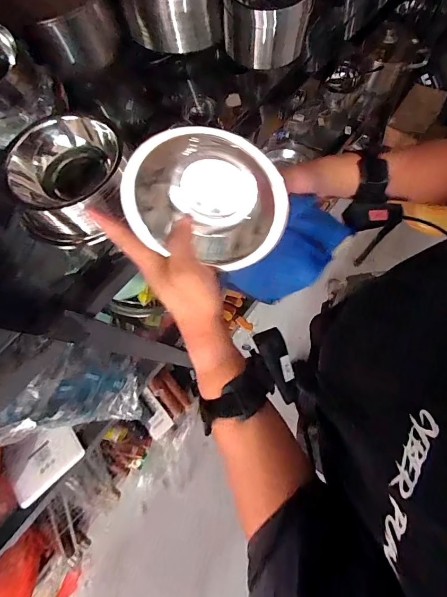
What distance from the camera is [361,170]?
0.363 metres

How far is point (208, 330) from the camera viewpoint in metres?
0.336

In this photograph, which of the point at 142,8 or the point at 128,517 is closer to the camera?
the point at 142,8

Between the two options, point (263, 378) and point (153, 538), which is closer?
point (263, 378)

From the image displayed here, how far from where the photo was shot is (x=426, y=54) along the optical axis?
2.780 feet

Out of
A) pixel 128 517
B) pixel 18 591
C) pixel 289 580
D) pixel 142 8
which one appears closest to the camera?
pixel 289 580

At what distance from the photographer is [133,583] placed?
1452 mm

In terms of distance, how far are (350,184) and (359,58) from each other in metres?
0.876

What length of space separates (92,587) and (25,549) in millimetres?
255

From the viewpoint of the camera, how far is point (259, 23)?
397 mm

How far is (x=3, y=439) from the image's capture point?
73.0 centimetres

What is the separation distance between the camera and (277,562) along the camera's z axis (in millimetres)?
317

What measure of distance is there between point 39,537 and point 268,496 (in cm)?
123.8

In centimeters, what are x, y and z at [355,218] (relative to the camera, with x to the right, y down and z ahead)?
(16.5, -10.2, 38.5)

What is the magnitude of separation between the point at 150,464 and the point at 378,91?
1506mm

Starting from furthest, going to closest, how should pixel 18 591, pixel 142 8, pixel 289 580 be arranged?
1. pixel 18 591
2. pixel 142 8
3. pixel 289 580

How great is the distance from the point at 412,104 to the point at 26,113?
1539mm

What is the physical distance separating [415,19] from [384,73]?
0.305 m

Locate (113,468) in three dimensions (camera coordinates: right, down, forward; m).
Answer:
(-0.312, 0.474, 1.287)

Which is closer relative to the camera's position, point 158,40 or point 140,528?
point 158,40

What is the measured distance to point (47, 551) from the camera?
1348 mm

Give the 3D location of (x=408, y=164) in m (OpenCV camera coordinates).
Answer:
(0.228, -0.165, 0.359)

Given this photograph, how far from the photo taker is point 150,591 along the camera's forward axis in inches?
57.55
